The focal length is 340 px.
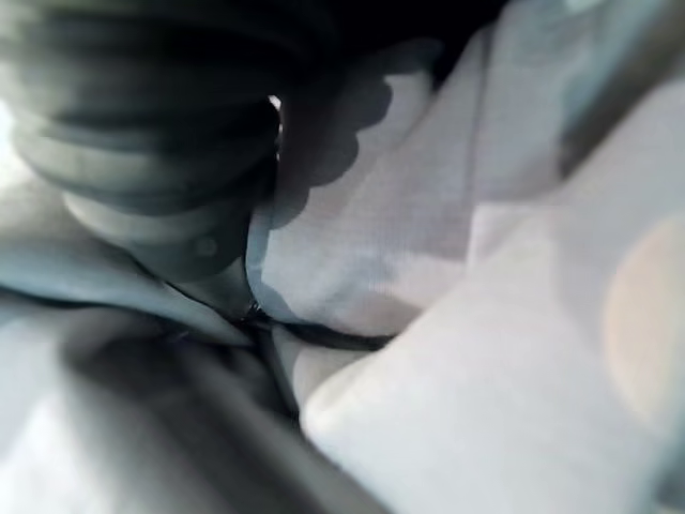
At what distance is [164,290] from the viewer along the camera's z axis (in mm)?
77

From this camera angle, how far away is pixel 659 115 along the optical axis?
66 millimetres

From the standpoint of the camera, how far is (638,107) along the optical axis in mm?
73

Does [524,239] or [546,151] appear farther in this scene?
[546,151]

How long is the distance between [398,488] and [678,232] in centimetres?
7.0

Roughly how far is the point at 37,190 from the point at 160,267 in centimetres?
3.3

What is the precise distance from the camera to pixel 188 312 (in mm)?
81

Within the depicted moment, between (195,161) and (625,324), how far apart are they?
90 millimetres

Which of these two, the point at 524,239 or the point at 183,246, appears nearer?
the point at 524,239

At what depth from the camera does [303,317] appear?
0.076 m

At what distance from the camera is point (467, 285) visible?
51 mm

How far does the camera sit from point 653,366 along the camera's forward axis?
0.065 meters

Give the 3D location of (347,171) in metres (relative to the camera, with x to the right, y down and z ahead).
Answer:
(0.004, -0.020, 0.066)

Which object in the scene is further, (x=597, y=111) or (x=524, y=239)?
(x=597, y=111)

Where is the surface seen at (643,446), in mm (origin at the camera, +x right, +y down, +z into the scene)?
(62, 34, 65)

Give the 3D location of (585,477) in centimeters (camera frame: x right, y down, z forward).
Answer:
(3.2, 2.5, 4.1)

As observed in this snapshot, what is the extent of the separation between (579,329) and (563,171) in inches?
1.39

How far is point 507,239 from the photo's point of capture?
0.161 ft

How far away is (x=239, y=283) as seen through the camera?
0.263 ft
